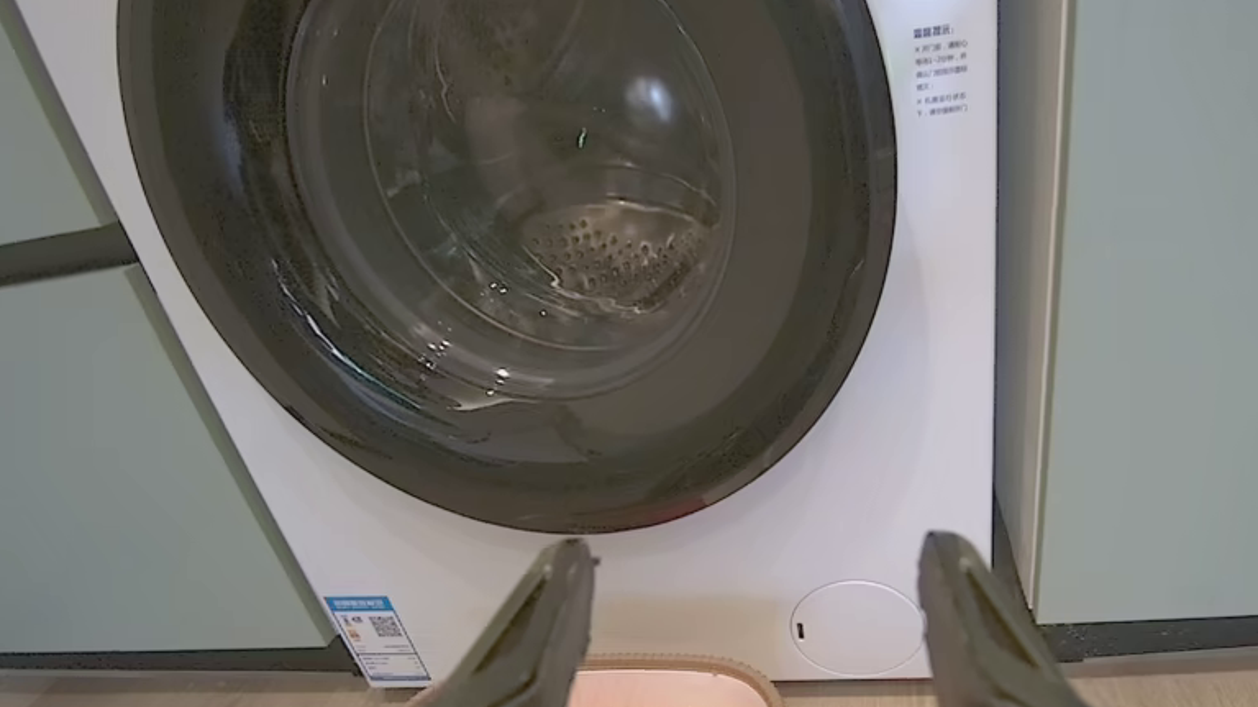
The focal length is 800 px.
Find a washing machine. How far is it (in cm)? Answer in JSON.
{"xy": [533, 99], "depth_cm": 50.1}
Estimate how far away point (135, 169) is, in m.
0.534
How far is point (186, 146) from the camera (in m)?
0.500
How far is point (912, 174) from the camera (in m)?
0.478
